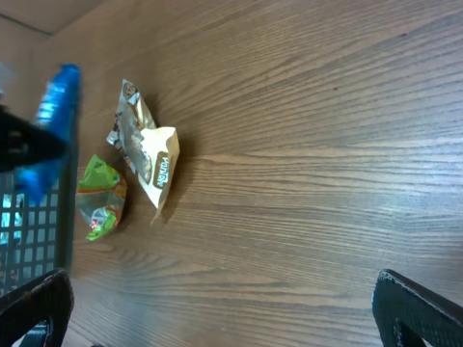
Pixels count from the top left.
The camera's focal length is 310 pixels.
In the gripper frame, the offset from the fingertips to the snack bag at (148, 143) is 11.5 cm left, 8.9 cm down and 38.6 cm forward.
